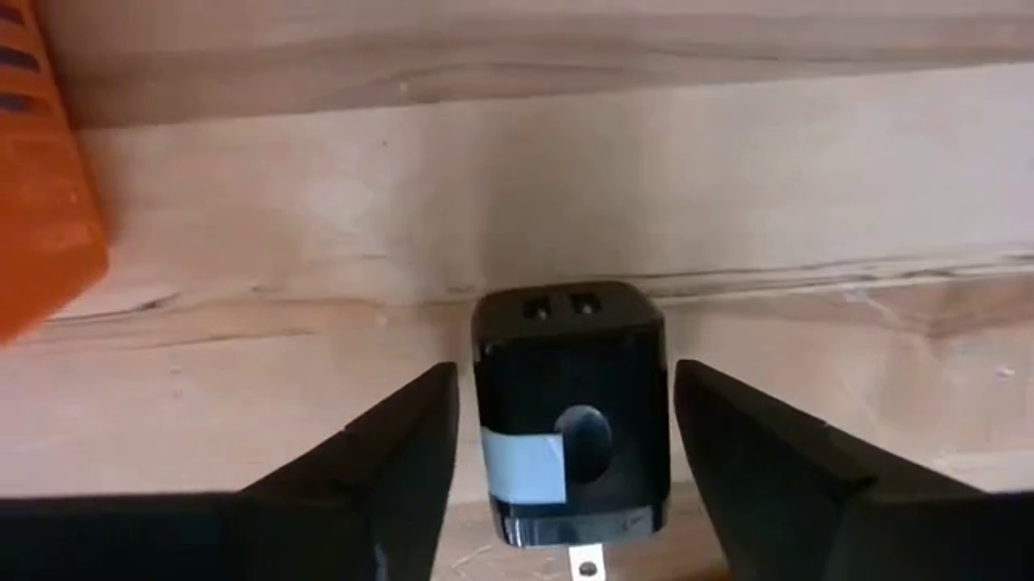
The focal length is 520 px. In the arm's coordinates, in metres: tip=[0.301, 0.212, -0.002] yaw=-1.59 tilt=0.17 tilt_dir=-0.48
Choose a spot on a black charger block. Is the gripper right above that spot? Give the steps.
Black charger block: at (569, 410)
Going straight down, the gripper lands at: (581, 381)
Offset right in the image ≈ -0.006 m
Offset up in the image ≈ 0.005 m (as if seen from straight overhead; perspective puts the point's pixel below the landing spot)
Image right, in the arm's axes = (cos(yaw), sin(yaw)) = (cos(-1.59), sin(-1.59)) = (-0.019, -1.000)
Image up, in the arm's axes = (-sin(yaw), cos(yaw)) = (1.000, -0.019)
Move = offset right * image right + offset up * image up = -0.006 * (-0.019, -1.000) + 0.005 * (1.000, -0.019) = (0.005, 0.006) m
Goal = tip + move = (0.301, 0.212) + (0.005, 0.006) = (0.306, 0.218) m
Length of the move = sqrt(0.005^2 + 0.006^2) = 0.008 m
Lined up (within 0.02 m)? 0.008 < 0.02, so yes
